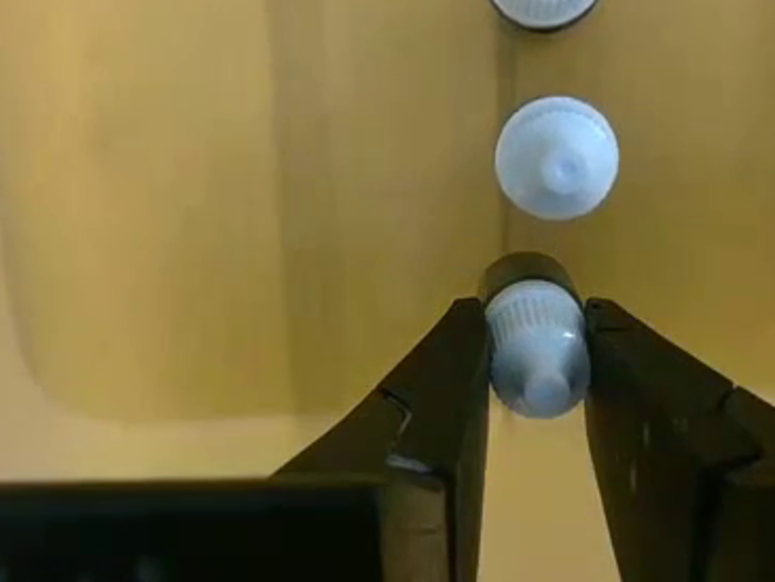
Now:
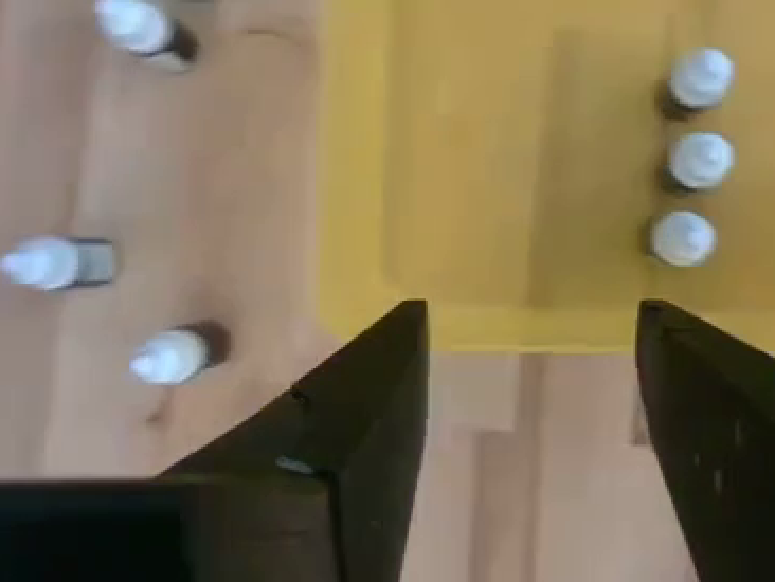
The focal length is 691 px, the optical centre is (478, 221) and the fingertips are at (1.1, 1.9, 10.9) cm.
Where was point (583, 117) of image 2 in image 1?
[338, 51]
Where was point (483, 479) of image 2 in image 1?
out of view
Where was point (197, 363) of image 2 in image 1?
out of view
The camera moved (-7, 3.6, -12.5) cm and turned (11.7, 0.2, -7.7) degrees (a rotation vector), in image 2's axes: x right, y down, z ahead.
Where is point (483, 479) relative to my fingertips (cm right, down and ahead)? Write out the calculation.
Same point in image 1: out of view, so can't triangulate
Depth by eye ~ 25.8 cm
Right of the camera = (x - centre x) * depth / focal length = (483 - 478) * 25.8 / 691 = 0.2 cm
Down from the camera = (y - centre y) * depth / focal length = (479 - 221) * 25.8 / 691 = 9.6 cm
Offset = (right, down, depth) - fingertips = (0.2, 9.6, 25.8) - (1.1, 1.9, 10.9) = (-0.9, 7.7, 14.9) cm
Would closing now pinch that exact spot? no
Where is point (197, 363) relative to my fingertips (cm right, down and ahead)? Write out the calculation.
Same point in image 1: out of view, so can't triangulate
Depth by eye ~ 23.6 cm
Right of the camera = (x - centre x) * depth / focal length = (197 - 478) * 23.6 / 691 = -9.6 cm
Down from the camera = (y - centre y) * depth / focal length = (363 - 221) * 23.6 / 691 = 4.8 cm
Offset = (right, down, depth) - fingertips = (-9.6, 4.8, 23.6) - (1.1, 1.9, 10.9) = (-10.7, 2.9, 12.7) cm
Would closing now pinch that exact spot? no
